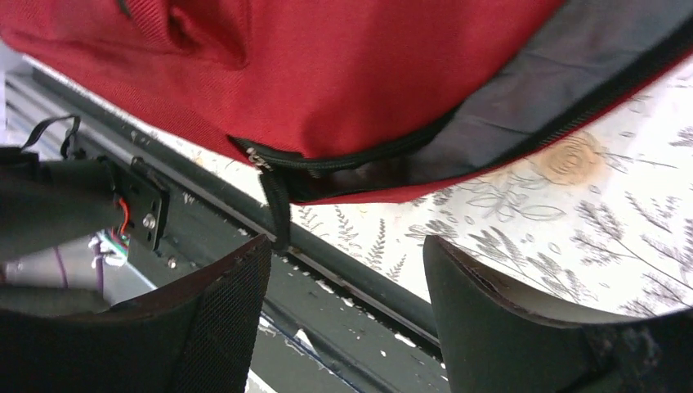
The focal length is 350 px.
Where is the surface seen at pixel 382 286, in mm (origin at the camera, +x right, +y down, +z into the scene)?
(23, 61, 252)

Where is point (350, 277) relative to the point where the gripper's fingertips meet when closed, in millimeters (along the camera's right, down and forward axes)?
(1, 39, 116)

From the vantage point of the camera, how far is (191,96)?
0.593 ft

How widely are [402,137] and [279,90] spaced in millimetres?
61

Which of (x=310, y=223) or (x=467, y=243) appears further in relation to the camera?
(x=310, y=223)

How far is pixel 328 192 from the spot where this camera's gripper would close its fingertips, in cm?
4.5

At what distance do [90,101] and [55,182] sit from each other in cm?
14.5

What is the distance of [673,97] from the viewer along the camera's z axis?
16.2 cm

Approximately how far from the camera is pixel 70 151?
43.4cm

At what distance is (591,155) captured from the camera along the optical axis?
0.180 meters

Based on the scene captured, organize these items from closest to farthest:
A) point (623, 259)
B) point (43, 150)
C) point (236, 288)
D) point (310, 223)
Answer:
point (236, 288), point (623, 259), point (310, 223), point (43, 150)

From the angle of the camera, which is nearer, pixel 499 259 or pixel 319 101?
pixel 319 101

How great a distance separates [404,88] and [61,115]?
499mm

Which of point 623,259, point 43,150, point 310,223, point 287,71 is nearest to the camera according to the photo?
point 287,71

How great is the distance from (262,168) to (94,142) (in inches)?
14.17

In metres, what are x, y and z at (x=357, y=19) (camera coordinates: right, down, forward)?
(0.003, -0.070, 0.136)

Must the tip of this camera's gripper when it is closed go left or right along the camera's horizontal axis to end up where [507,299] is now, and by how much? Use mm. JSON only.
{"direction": "right", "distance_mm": 37}

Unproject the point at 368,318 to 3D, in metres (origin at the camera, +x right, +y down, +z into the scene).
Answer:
(0.014, 0.085, 0.257)

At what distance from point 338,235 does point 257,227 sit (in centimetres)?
8.6

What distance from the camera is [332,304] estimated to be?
0.273 meters

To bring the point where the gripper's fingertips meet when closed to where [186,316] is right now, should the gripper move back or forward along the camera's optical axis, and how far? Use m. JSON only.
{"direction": "back", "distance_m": 0.076}

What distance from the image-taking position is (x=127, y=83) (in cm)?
21.5

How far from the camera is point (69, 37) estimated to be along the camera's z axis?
197mm

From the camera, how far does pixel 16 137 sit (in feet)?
1.740

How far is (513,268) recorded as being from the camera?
0.673 feet

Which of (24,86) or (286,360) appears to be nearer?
(286,360)

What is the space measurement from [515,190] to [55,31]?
0.274 metres
